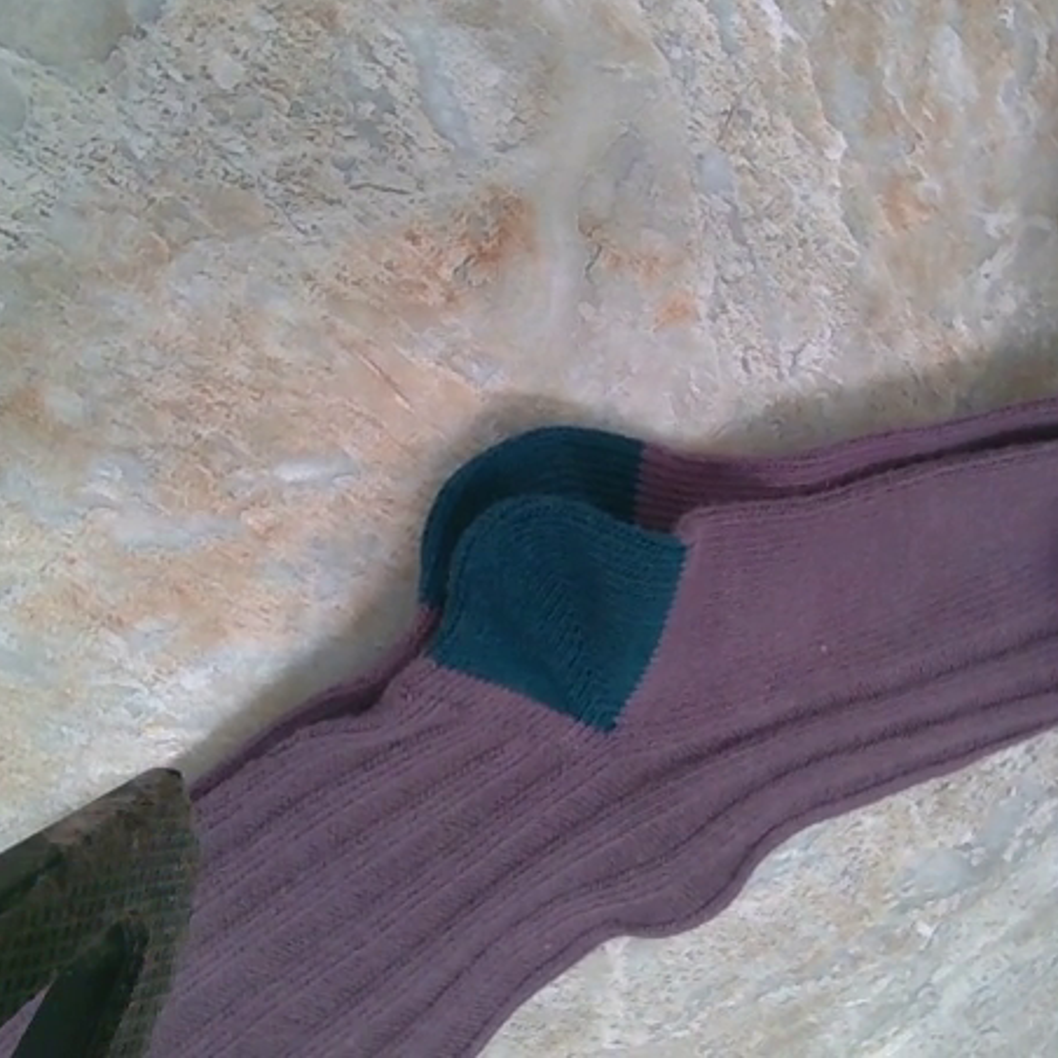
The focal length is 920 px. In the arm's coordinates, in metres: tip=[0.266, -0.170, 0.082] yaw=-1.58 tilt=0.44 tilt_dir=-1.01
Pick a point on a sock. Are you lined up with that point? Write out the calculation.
Sock: pixel (633, 705)
Spot straight below the gripper: (496, 619)
Gap right in the image ≈ 0.026 m
Gap up in the image ≈ -0.024 m
Image right, in the arm's axes = (cos(yaw), sin(yaw)) = (cos(-1.58), sin(-1.58)) = (-0.009, -1.000)
Image up, in the arm's axes = (-sin(yaw), cos(yaw)) = (1.000, -0.009)
Move = gap right × image right + gap up × image up = 0.026 × (-0.009, -1.000) + (-0.024) × (1.000, -0.009) = (-0.024, -0.026) m
Goal = tip + move = (0.266, -0.170) + (-0.024, -0.026) = (0.242, -0.196) m
Distance to move = √((-0.024)² + (-0.026)²) = 0.035 m
Lined up (within 0.02 m)? 0.035 ≥ 0.02, so no
